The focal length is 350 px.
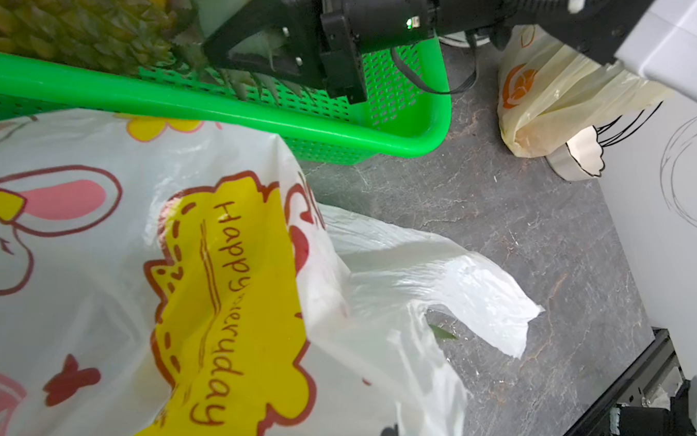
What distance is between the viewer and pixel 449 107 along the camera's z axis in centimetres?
30.3

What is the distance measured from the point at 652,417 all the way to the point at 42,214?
1.993 feet

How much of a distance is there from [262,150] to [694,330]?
0.82 metres

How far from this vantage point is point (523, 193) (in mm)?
490

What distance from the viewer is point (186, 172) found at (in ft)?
0.66

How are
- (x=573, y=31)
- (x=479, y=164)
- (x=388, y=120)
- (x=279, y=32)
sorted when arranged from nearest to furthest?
(x=573, y=31), (x=279, y=32), (x=388, y=120), (x=479, y=164)

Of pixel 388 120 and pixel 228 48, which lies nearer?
pixel 228 48

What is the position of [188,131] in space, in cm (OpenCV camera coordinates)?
(-8.2, -4.1, 20.0)

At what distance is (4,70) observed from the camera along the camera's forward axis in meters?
0.17

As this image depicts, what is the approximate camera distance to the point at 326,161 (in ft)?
1.10

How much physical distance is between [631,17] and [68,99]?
0.913 feet

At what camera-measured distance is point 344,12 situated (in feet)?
0.67

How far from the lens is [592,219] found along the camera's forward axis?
1.882ft

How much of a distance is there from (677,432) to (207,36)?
0.58 metres

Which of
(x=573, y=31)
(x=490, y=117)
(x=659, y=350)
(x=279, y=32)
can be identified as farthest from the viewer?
(x=659, y=350)

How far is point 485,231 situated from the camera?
42.2cm

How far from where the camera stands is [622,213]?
640 millimetres

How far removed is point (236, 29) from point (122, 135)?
8.6 cm

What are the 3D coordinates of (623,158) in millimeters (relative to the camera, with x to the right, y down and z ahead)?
(561, -115, 638)

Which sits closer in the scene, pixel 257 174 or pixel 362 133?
pixel 257 174

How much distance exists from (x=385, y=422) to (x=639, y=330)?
690 mm

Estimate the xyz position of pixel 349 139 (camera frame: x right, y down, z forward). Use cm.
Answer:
(0.2, -4.9, 23.8)
